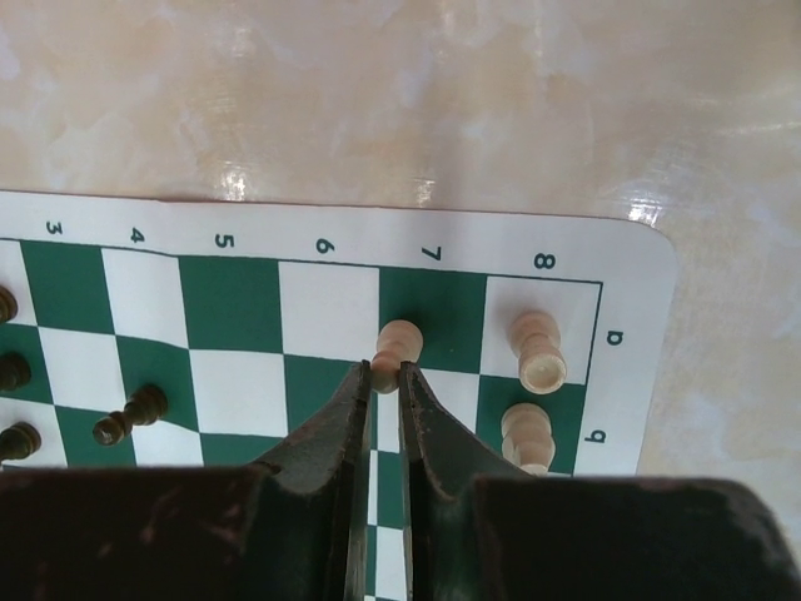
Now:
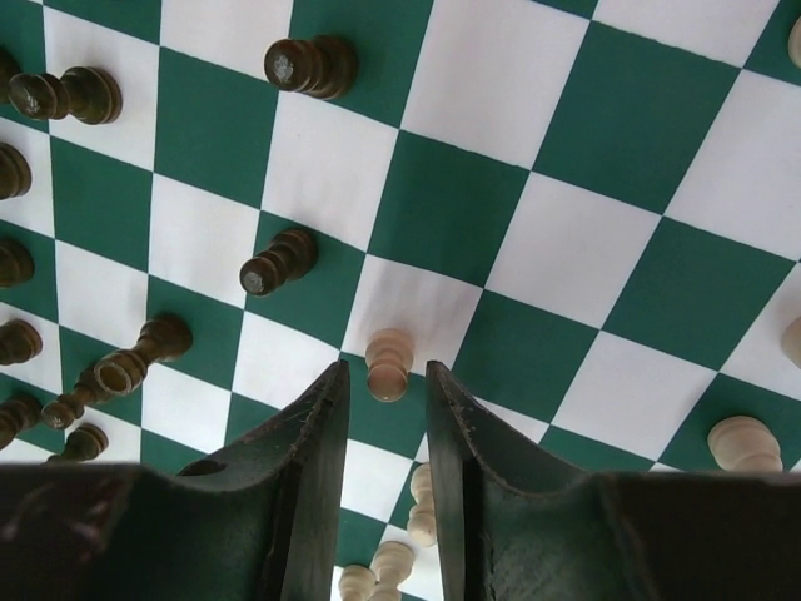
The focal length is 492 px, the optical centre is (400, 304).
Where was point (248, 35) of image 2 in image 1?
[102, 391]
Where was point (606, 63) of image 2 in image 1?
[302, 373]
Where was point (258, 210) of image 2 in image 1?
hidden
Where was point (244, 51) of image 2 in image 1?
[102, 400]
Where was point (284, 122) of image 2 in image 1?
[137, 434]
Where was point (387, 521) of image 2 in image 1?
out of view
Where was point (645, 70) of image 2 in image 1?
[325, 374]
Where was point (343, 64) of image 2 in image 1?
[151, 407]
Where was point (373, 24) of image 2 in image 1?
[167, 376]
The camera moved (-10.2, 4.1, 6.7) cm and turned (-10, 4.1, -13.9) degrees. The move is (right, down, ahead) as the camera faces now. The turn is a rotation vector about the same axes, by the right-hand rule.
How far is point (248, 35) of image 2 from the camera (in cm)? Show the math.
Match in image 1: (102, 391)
Lens distortion: small
Corrected for the turn = (102, 391) rotated by (10, -4.1, 13.9) degrees = (50, 226)
Parallax in x = 50 - 248 = -198 px
Pixels from centre = 50 - 400 = -350 px
Depth = (focal length · move right - pixels from centre · move ahead) / parallax = (492 · (-10.2) - (-350) · 6.7) / (-198) = (-5018.4 - (-2345)) / (-198) = -2673.4 / (-198) = 13.5 cm
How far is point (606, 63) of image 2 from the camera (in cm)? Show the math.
Match in image 1: (302, 373)
Lens distortion: small
Corrected for the turn = (302, 373) rotated by (10, -4.1, 13.9) degrees = (262, 258)
Parallax in x = 262 - 606 = -344 px
Pixels from centre = 262 - 400 = -138 px
Depth = (focal length · move right - pixels from centre · move ahead) / parallax = (492 · (-10.2) - (-138) · 6.7) / (-344) = (-5018.4 - (-924.6)) / (-344) = -4093.8 / (-344) = 11.9 cm
